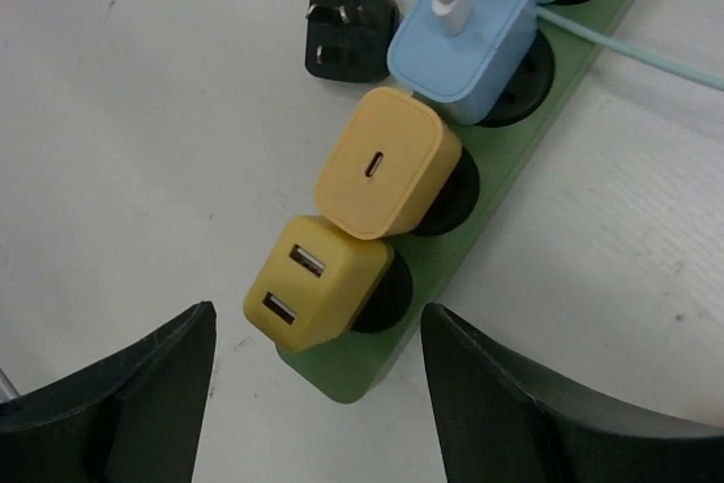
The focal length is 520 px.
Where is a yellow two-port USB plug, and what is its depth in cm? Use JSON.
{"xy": [318, 283], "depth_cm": 15.4}
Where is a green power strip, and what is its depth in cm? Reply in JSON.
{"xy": [495, 182], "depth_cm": 17.8}
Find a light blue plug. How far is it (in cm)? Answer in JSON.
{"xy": [465, 24], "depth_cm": 13.3}
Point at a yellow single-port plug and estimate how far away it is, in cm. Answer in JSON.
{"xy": [389, 179], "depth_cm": 14.6}
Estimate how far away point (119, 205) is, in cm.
28.1
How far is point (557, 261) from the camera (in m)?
0.198
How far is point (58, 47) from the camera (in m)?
0.291
